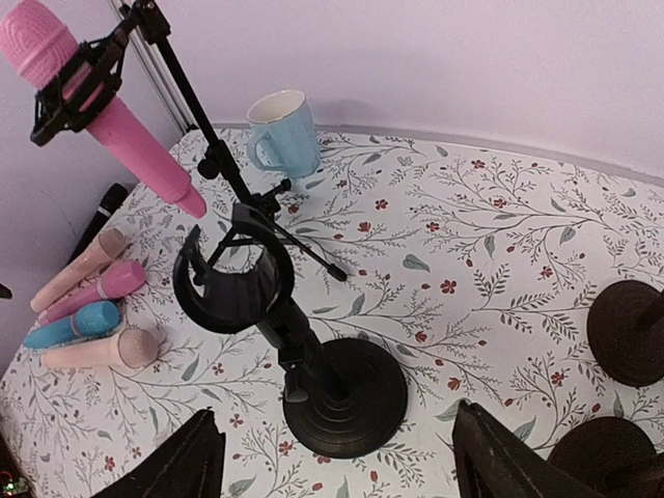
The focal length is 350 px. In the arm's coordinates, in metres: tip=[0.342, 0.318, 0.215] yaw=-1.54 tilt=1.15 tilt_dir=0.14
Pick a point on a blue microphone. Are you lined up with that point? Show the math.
Blue microphone: at (95, 319)
Going straight down, the gripper lands at: (398, 467)
Offset right in the image ≈ -0.361 m
Offset up in the image ≈ 0.159 m
Image right, in the arm's axes = (cos(yaw), sin(yaw)) = (cos(-1.54), sin(-1.54)) = (0.031, -1.000)
Image up, in the arm's axes = (-sin(yaw), cos(yaw)) = (1.000, 0.031)
Move = offset right × image right + offset up × image up = -0.361 × (0.031, -1.000) + 0.159 × (1.000, 0.031) = (0.148, 0.366) m
Goal = tip + move = (0.342, 0.318) + (0.148, 0.366) = (0.490, 0.684) m
Distance to move = √(0.148² + 0.366²) = 0.395 m
Lined up (within 0.02 m)? 0.395 ≥ 0.02, so no
